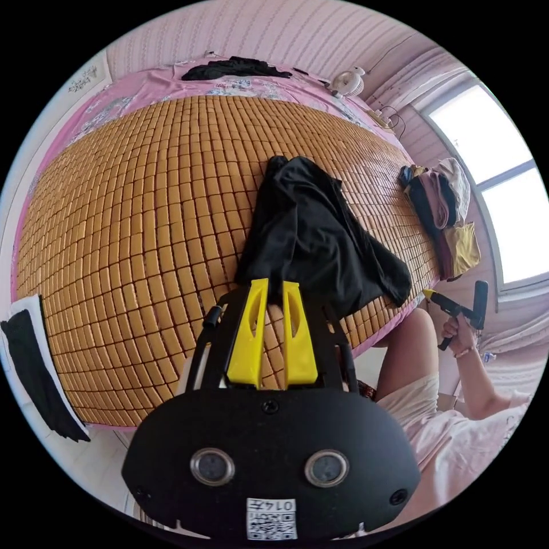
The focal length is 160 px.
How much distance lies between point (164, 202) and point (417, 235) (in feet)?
2.917

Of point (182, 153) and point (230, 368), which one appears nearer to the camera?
point (230, 368)

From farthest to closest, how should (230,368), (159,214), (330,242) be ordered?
(330,242) > (159,214) > (230,368)

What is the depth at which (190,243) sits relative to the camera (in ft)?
0.815

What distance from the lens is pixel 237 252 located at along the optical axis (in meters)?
0.273

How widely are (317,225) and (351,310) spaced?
0.202 metres

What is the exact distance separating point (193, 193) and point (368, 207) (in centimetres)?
48.1

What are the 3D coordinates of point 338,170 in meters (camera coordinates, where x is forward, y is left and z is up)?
(0.416, -0.196, 0.344)

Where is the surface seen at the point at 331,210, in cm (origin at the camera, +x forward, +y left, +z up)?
(35.3, -13.4, 16.8)

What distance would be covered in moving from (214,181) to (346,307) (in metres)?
0.384

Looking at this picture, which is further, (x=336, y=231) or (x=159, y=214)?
(x=336, y=231)

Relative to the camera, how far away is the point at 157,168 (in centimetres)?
24.0

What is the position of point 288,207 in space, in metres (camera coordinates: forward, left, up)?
(0.299, -0.024, 0.144)

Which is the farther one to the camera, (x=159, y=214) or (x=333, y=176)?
(x=333, y=176)

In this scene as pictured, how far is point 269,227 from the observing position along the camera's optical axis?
28.7cm

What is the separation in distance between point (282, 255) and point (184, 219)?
0.191m

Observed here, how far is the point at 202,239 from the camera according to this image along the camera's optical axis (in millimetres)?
257

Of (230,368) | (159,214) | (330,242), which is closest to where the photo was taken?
(230,368)

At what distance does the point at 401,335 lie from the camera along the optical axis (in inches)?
17.57

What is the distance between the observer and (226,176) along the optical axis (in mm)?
288

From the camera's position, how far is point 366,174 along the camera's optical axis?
0.472 meters

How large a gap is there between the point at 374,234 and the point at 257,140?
16.70 inches

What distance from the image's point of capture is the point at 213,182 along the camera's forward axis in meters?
0.278
